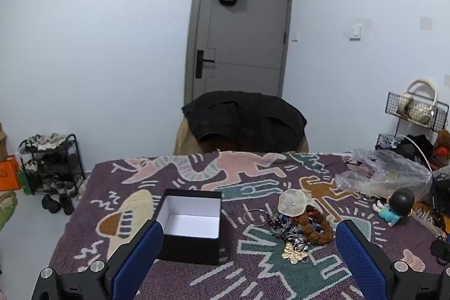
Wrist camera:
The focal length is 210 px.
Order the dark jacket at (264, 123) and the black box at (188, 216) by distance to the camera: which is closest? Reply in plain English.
Depth-wise, of the dark jacket at (264, 123) and the black box at (188, 216), the nearer is the black box.
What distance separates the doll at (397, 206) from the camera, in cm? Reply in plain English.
The doll at (397, 206) has a depth from the camera of 36.5 cm.
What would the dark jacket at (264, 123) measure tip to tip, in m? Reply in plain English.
The physical length of the dark jacket at (264, 123) comes to roughly 0.486 m.
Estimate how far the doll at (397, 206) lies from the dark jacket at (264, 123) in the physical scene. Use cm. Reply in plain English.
As the crow flies, the dark jacket at (264, 123) to the doll at (397, 206) is 55.6 cm.
